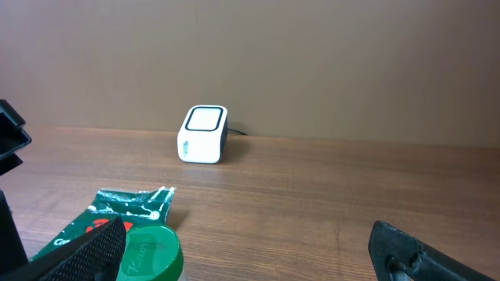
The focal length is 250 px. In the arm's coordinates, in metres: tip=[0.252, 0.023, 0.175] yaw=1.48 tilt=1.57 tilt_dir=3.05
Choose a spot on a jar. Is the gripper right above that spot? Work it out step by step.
Jar: pixel (153, 257)
Going straight down, the gripper lands: below the picture
Gap right in the picture: about -0.061 m
Gap up in the picture: about 0.043 m
Picture right, in the arm's axes = (cos(yaw), sin(yaw)) = (cos(1.48), sin(1.48)) = (0.091, 0.996)
Picture up, in the arm's axes = (-sin(yaw), cos(yaw)) = (-0.996, 0.091)
Move = gap right * picture right + gap up * picture up = -0.061 * (0.091, 0.996) + 0.043 * (-0.996, 0.091) = (-0.048, -0.057) m
Goal = tip + move = (0.252, 0.023) + (-0.048, -0.057) = (0.204, -0.034) m
Distance to move = sqrt((-0.048)^2 + (-0.057)^2) = 0.075 m
Lined up (within 0.02 m)? 0.075 >= 0.02, so no
